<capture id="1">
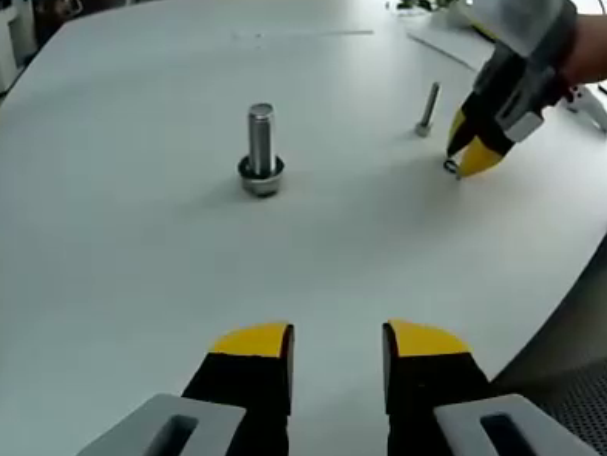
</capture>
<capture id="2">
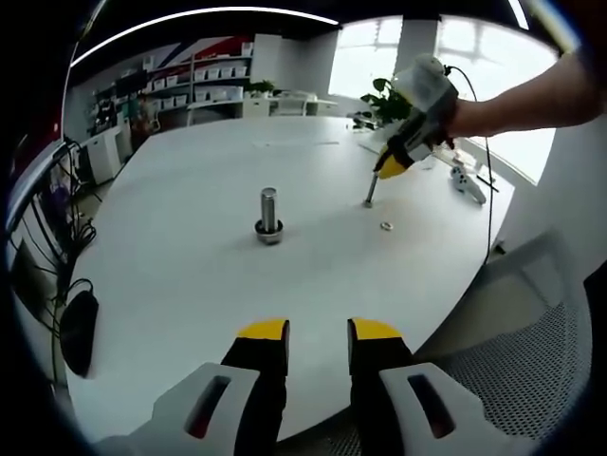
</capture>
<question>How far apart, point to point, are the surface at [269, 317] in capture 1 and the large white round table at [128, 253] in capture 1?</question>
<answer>Straight line: 11 cm.</answer>
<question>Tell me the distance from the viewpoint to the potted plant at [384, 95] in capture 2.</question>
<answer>Looks like 82 cm.</answer>
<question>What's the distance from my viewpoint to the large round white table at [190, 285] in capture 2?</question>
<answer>It's 19 cm away.</answer>
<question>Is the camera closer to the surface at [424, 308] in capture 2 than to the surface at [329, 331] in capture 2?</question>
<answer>no</answer>
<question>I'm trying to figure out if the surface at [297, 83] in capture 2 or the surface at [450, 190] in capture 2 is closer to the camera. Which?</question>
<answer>The surface at [450, 190] in capture 2, by the look of it.</answer>
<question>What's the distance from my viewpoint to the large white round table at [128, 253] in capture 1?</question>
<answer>Its depth is about 21 cm.</answer>
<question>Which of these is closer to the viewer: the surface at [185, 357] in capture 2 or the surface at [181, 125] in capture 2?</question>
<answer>the surface at [185, 357] in capture 2</answer>
